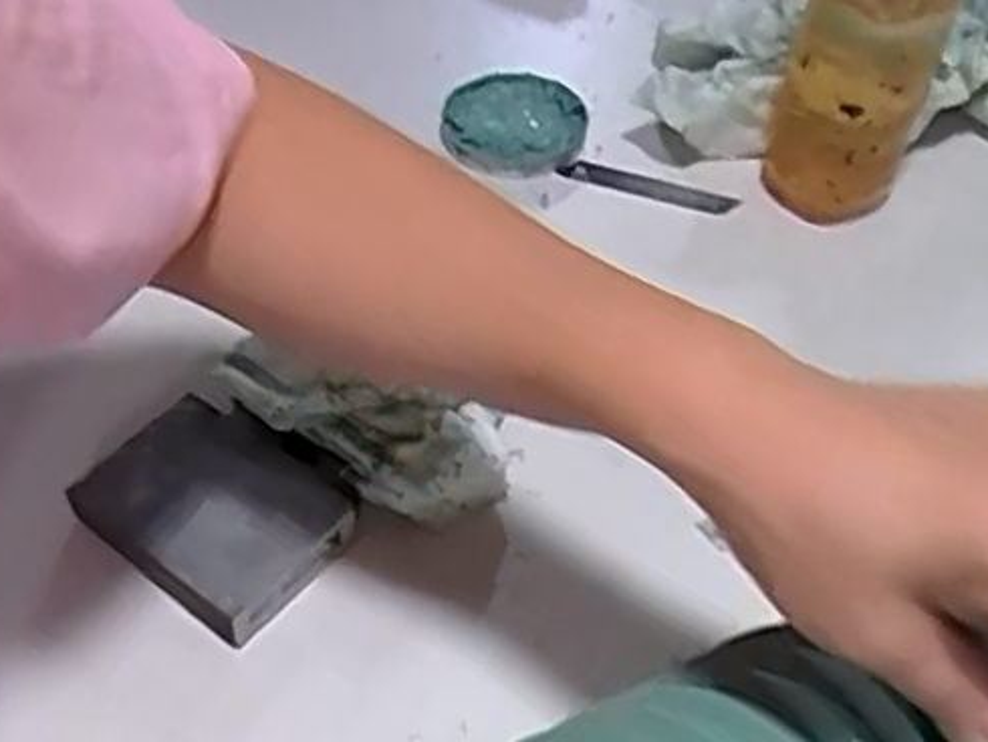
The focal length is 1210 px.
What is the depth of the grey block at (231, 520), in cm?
51.1
